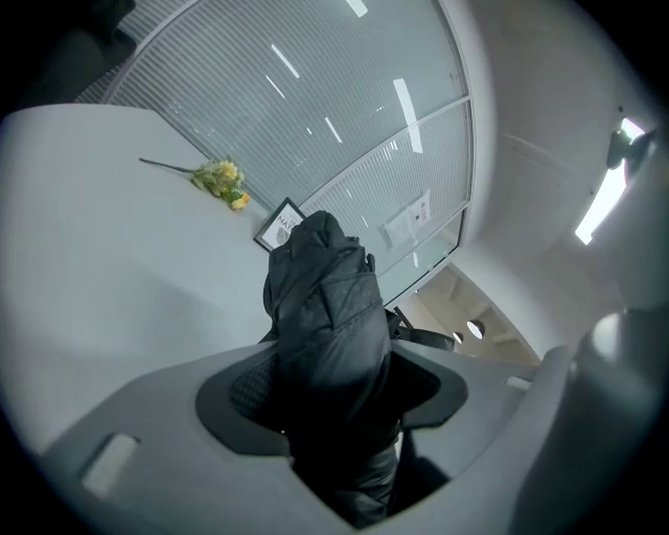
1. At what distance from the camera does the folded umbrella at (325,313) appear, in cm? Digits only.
8.7
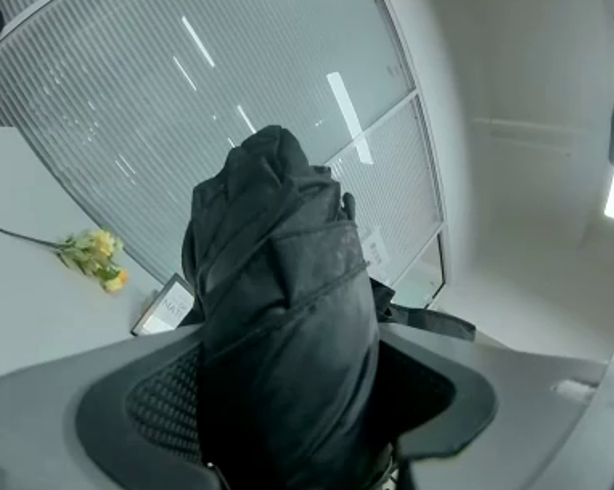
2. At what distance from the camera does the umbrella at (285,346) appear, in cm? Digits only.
8.3
